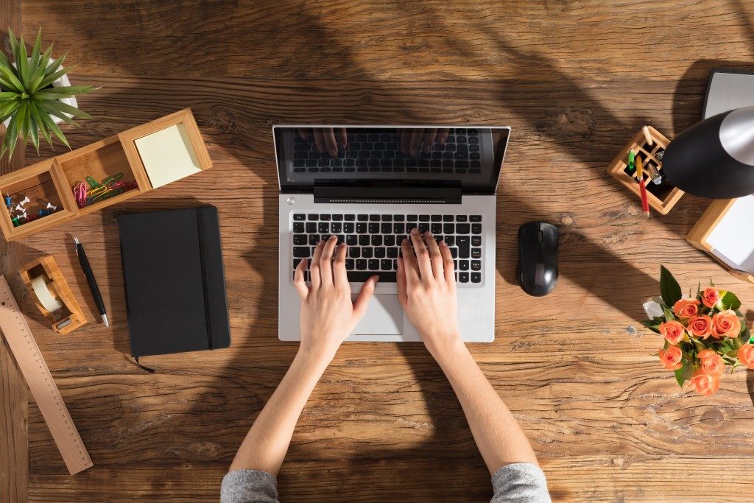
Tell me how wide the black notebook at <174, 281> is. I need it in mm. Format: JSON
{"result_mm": 146}
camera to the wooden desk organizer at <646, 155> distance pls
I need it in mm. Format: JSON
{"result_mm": 830}
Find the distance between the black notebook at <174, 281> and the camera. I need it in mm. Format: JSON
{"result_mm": 847}
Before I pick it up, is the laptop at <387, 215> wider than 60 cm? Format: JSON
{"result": false}
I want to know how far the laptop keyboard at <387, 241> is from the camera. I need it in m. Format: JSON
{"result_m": 0.847}
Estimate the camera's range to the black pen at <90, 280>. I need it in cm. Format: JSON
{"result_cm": 84.2}
